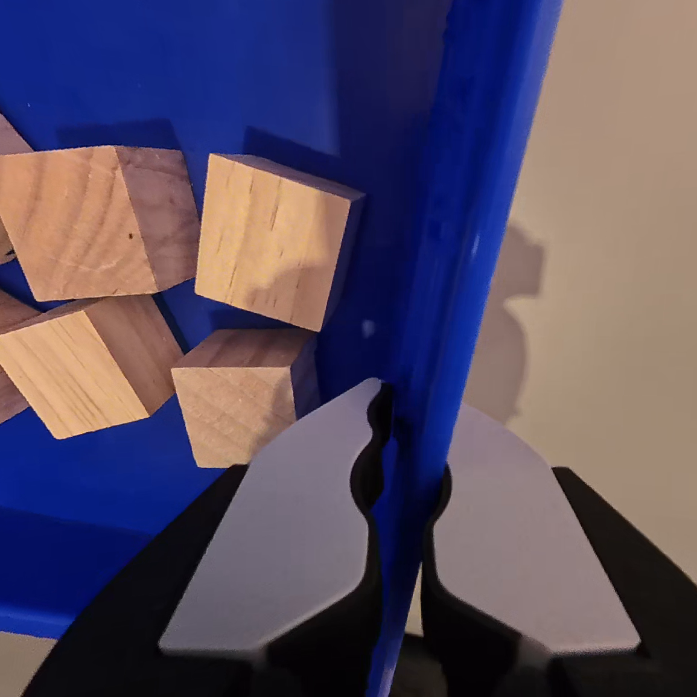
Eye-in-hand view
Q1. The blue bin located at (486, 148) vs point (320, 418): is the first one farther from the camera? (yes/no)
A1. no

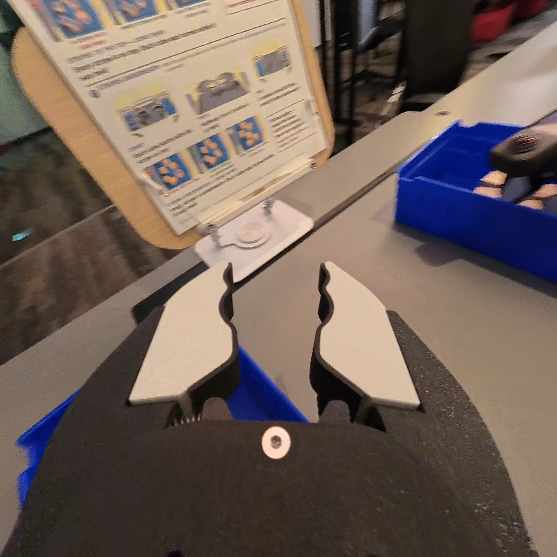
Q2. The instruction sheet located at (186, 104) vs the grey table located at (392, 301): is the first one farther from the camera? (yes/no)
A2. no

